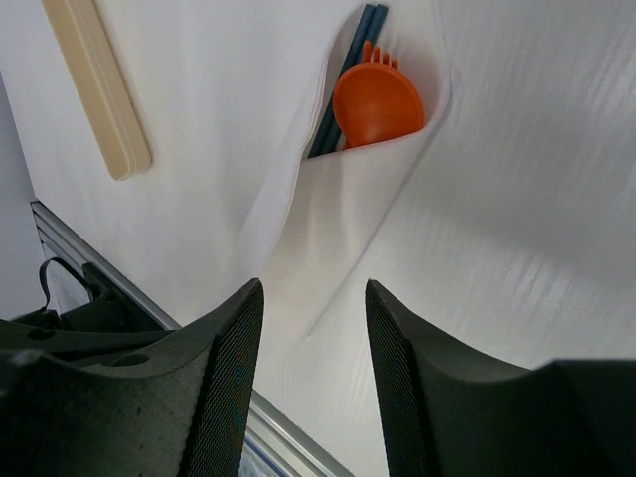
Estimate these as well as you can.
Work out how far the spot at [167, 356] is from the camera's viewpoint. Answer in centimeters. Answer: 7.3 cm
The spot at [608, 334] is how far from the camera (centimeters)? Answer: 14.7 cm
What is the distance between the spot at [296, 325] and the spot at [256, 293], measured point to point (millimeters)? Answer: 153 mm
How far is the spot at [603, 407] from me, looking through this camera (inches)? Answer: 1.2 in
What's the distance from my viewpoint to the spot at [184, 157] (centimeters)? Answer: 29.9 cm
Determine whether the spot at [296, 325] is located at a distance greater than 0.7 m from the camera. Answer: no
